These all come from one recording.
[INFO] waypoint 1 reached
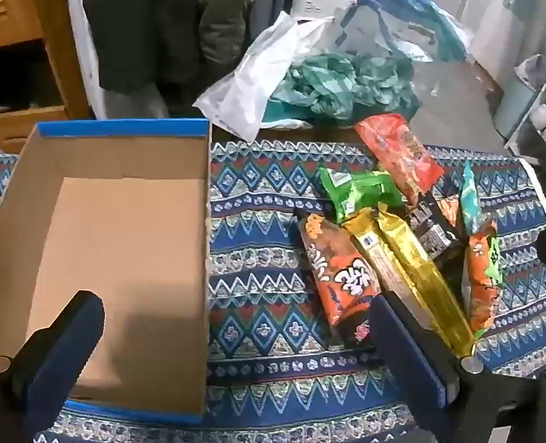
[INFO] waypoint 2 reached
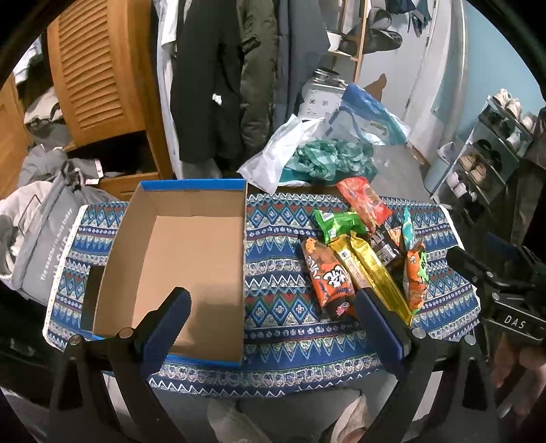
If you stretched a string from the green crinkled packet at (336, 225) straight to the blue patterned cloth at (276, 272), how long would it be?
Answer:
15.3 centimetres.
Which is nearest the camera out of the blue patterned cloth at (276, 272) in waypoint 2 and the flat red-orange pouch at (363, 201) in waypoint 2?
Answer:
The blue patterned cloth.
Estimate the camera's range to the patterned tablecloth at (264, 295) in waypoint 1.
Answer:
36.1 centimetres.
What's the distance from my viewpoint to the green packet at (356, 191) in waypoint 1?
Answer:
41.3 centimetres.
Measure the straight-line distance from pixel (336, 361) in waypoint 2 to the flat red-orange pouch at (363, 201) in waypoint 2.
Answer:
35.6 centimetres.
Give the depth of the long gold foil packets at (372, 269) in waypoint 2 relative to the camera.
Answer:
34.4 centimetres.
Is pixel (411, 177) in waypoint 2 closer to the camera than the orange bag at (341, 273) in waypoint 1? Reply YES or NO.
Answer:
NO.
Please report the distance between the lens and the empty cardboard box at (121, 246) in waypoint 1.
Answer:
37.9 centimetres.
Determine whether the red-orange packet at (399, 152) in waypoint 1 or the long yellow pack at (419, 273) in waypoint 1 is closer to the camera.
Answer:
The long yellow pack.
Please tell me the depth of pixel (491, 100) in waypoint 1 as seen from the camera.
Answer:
138.5 centimetres.
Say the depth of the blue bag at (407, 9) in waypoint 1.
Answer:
44.7 centimetres.
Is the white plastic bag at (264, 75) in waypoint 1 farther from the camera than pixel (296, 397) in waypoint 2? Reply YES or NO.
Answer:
YES.
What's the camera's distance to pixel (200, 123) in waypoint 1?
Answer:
35.5 centimetres.
